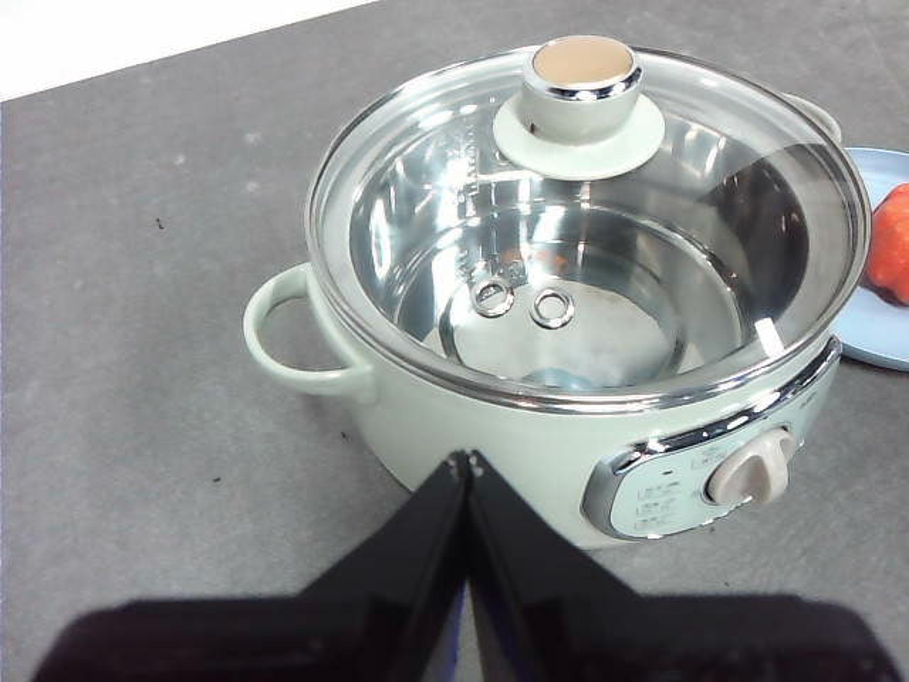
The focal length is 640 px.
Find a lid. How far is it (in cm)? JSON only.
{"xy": [642, 297], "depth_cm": 36.1}
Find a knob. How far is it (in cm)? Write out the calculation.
Pixel: (753, 472)
Edges: (717, 503), (794, 445)
Size in pixels = sqrt((794 - 717)^2 + (503 - 445)^2) = 96 px
Real size: about 3.8 cm
Distance = focal length * real size / size in pixels = 640 * 3.8 / 96 = 25.3 cm
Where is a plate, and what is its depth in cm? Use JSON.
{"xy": [872, 326], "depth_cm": 39.5}
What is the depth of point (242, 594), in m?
0.322
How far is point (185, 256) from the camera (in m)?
0.483
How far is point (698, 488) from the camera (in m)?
0.250
